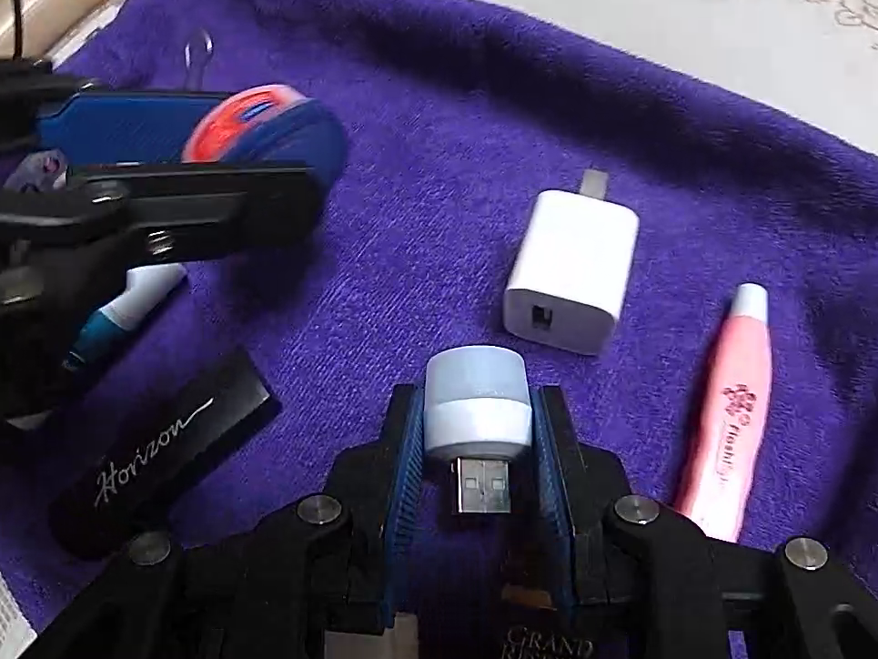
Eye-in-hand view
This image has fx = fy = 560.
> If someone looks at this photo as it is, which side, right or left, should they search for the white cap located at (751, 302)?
Right
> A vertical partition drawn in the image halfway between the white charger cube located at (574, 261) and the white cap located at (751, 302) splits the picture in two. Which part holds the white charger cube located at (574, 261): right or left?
Left
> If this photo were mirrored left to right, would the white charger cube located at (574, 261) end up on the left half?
Yes
